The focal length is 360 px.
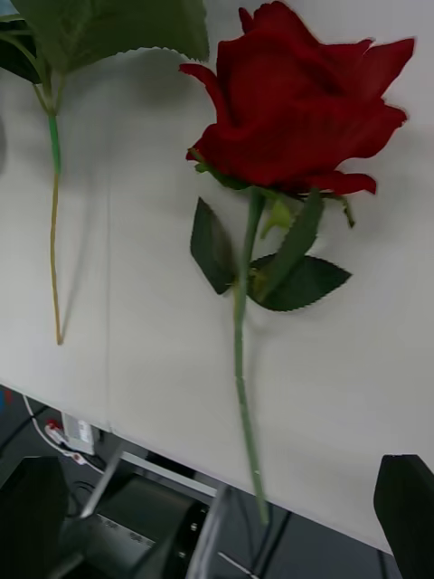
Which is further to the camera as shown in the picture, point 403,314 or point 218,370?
point 218,370

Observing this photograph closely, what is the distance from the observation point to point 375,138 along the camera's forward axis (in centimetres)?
13.7

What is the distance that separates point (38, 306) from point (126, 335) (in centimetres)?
8.5

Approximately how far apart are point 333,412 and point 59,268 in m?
0.216

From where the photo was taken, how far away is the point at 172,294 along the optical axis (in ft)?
0.771

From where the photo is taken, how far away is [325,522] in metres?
0.244

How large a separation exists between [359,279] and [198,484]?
44.6 cm

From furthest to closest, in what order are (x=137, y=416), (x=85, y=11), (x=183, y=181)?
(x=137, y=416) → (x=183, y=181) → (x=85, y=11)

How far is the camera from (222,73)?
139 mm

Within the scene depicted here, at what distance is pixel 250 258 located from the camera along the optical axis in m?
0.202

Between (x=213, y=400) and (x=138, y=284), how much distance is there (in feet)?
0.315

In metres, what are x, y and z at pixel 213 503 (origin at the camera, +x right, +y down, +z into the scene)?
(0.002, 0.298, 0.494)

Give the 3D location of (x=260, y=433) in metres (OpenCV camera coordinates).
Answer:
(0.033, 0.098, 0.242)

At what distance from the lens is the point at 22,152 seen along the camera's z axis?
0.810 ft

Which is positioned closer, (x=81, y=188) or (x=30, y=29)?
(x=30, y=29)

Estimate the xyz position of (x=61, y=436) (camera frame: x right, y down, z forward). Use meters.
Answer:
(-0.643, 0.622, 1.506)

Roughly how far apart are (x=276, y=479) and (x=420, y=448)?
0.098 m

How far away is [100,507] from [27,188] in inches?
16.47

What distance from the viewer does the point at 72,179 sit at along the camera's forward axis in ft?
0.779

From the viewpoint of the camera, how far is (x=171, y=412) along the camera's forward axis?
10.55 inches

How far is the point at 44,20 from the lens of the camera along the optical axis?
153mm

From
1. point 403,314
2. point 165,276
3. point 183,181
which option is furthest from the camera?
point 165,276

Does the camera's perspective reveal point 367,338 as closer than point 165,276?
Yes
